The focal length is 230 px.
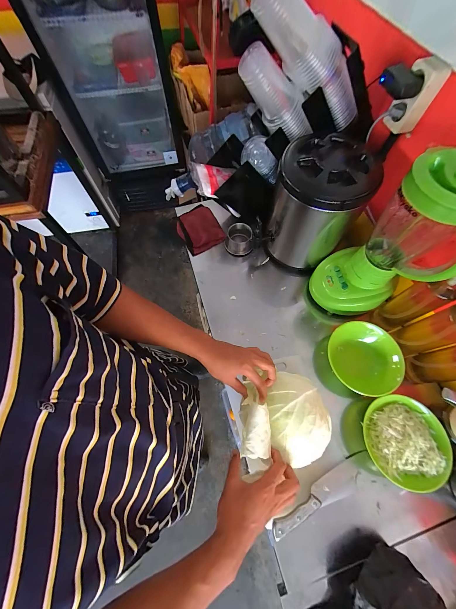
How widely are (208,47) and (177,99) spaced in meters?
0.297

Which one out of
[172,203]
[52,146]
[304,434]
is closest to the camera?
[304,434]

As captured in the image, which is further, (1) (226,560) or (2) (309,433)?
(2) (309,433)

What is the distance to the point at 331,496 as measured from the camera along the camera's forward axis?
47.8 centimetres

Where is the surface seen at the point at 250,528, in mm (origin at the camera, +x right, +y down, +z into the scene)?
(33, 332, 344)

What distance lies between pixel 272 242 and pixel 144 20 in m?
1.148

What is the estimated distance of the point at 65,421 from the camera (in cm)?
21.4

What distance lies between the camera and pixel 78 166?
1.265 metres

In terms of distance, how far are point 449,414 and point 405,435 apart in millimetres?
106

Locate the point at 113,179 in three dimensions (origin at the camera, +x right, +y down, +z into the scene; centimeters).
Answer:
(-73.7, -80.3, 149.2)

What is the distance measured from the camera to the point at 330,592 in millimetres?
429

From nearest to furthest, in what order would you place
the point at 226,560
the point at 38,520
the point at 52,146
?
the point at 38,520 → the point at 226,560 → the point at 52,146

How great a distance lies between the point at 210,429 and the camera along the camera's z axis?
123.2cm

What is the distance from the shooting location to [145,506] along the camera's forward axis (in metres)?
0.323

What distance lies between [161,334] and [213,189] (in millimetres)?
413

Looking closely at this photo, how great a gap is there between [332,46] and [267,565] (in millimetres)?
1737

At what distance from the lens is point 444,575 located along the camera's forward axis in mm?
460

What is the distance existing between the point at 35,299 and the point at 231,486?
0.391 m

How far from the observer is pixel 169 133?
54.09 inches

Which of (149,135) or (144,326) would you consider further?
(149,135)

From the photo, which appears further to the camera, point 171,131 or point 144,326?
point 171,131

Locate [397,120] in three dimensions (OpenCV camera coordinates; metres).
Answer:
(0.358, -0.387, 0.490)

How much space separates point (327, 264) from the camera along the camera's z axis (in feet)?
2.088
